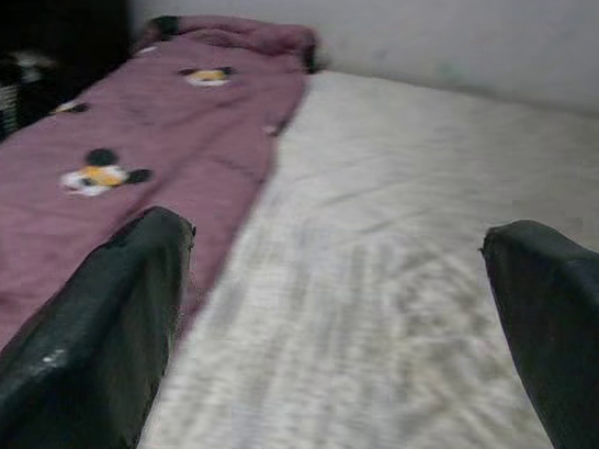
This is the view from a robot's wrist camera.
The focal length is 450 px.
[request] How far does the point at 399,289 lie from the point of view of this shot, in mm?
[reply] Depth: 640 mm.
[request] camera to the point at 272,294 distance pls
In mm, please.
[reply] Estimated at 608 mm.
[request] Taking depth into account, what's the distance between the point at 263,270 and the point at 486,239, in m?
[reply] Around 0.549 m, point to point.
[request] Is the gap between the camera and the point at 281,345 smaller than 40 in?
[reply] Yes
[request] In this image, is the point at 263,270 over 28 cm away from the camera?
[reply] Yes
